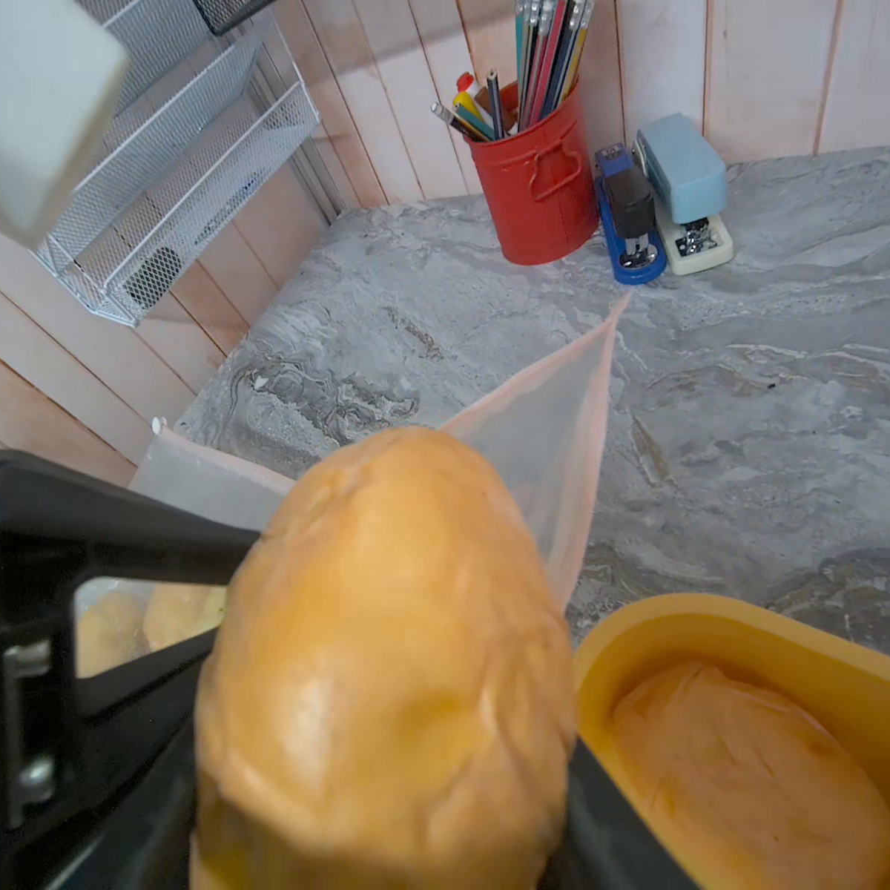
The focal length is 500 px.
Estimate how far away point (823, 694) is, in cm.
17.8
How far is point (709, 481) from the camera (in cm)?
28.8
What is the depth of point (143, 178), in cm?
53.8
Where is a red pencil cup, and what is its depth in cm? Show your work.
Position in the image: (535, 171)
Opposite edges: (528, 130), (566, 254)
Span in pixels = √((566 - 528)² + (254 - 130)²) = 130 px
Physical span ≈ 10.6 cm
Depth = focal length · physical span / span in pixels = 500 · 10.6 / 130 = 40.8 cm
